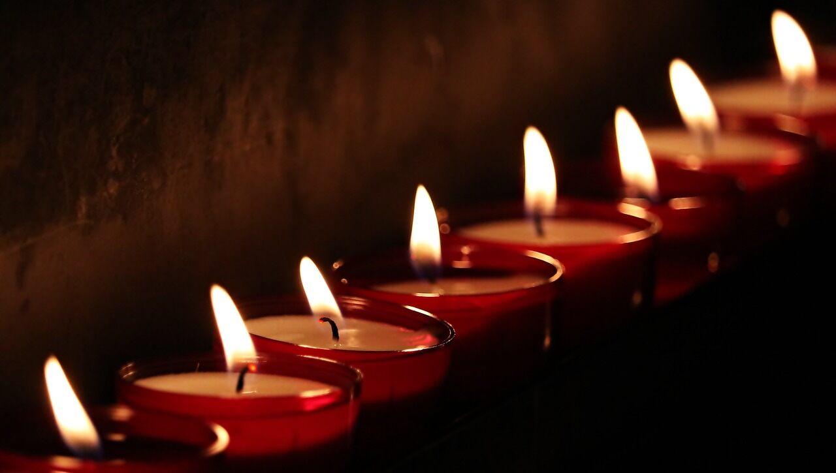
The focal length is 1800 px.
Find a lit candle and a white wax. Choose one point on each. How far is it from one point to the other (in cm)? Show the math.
Lit candle: at (253, 396), depth ≈ 41.5 cm
White wax: at (229, 383), depth ≈ 42.8 cm
Offset across the image ≈ 0.7 cm
Depth offset = 42.8 − 41.5 = 1.3 cm
Total distance = √(offset across the image² + depth offset²) = √(0.7² + 1.3²) = 1.5 cm
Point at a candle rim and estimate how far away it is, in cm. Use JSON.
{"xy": [469, 250], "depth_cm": 53.0}
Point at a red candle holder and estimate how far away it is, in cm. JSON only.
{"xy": [474, 317], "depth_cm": 47.1}
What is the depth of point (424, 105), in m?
0.598
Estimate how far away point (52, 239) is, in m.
0.443
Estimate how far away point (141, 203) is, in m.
0.470
